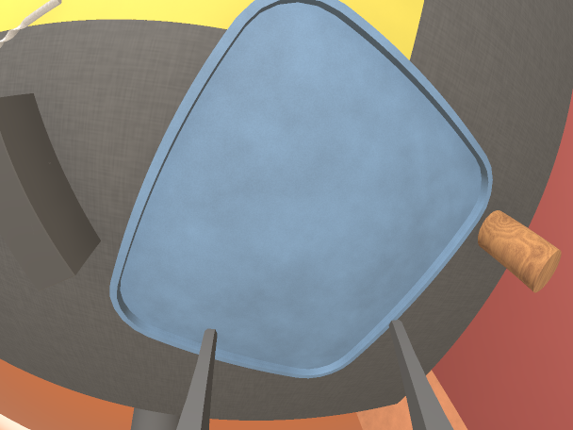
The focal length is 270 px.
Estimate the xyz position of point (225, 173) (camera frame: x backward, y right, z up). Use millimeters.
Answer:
(-153, -36, 24)

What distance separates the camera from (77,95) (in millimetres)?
117

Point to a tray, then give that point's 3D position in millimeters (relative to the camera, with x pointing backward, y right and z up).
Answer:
[298, 194], at (-167, 7, 13)

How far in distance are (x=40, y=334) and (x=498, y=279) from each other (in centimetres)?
56.0

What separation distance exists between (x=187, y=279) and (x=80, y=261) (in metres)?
0.077

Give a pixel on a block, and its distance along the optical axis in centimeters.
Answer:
(34,195), 10.2 centimeters

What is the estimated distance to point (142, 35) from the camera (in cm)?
11.2

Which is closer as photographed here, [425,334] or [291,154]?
[291,154]

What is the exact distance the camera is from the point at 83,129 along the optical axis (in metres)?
0.127

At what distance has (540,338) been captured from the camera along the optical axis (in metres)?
0.264

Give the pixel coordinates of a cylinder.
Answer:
(519,250)

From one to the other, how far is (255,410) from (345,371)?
13.6 cm

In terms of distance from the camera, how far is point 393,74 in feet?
0.467

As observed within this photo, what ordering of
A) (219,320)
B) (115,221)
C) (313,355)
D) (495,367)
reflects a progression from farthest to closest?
(495,367)
(313,355)
(219,320)
(115,221)

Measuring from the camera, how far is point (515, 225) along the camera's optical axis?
183mm

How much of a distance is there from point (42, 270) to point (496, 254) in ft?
1.179

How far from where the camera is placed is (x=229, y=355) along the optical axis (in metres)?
0.218

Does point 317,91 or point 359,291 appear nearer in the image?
point 317,91

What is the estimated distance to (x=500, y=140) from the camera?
0.585 feet

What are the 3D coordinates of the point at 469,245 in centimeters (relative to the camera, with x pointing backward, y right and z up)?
(-22.3, 18.4, -3.0)
